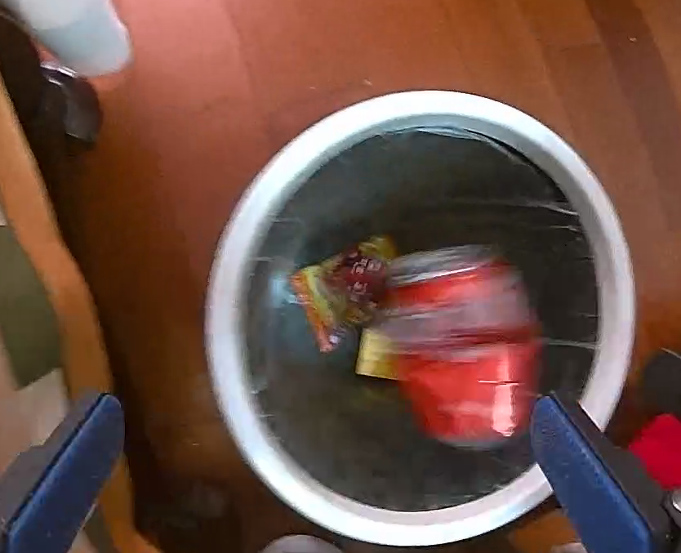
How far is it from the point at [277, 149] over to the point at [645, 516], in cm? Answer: ~50.7 centimetres
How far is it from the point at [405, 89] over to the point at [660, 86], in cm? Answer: ~42.5 centimetres
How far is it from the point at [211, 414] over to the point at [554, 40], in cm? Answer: ~63.5 centimetres
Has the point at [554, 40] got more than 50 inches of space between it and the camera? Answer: no
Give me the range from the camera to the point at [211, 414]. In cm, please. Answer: ~51.5 centimetres
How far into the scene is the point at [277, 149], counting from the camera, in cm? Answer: ~52.5 centimetres
